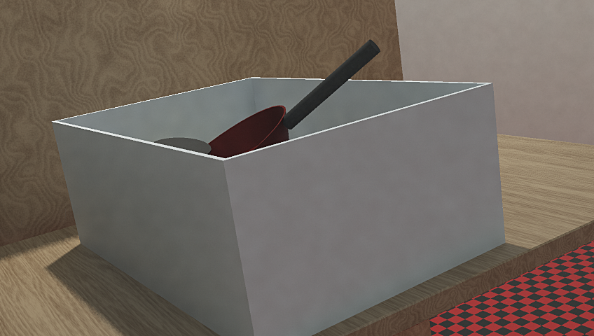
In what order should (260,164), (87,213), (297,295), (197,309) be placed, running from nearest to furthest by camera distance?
(260,164) → (297,295) → (197,309) → (87,213)

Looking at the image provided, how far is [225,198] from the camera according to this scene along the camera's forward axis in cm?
69.7

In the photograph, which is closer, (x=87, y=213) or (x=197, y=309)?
(x=197, y=309)

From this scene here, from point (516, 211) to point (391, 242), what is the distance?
32.5 cm

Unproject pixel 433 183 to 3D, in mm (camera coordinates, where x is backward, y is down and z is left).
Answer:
(-850, 19, -168)

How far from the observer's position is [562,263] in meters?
2.643

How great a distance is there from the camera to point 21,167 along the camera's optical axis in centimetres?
132.7

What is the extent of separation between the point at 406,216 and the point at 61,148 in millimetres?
624

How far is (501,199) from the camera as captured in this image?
0.927 meters

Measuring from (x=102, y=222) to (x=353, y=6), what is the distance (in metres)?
0.889

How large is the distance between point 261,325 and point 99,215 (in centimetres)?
45.3

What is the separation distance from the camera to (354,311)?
801 millimetres

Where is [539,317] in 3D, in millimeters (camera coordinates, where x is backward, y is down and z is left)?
(-2273, 491, -794)

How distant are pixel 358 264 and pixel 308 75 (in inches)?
35.81

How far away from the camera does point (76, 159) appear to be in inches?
43.40

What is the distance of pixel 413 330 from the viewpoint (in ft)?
6.345

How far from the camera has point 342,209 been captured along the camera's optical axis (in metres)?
0.773

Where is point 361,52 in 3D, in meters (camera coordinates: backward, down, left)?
(-0.924, -0.155, -0.086)

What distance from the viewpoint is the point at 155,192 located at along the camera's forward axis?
0.854 metres

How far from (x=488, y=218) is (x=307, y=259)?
0.964ft

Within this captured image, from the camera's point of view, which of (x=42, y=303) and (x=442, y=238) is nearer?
(x=442, y=238)

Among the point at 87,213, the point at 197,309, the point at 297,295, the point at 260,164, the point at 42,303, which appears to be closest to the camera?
the point at 260,164
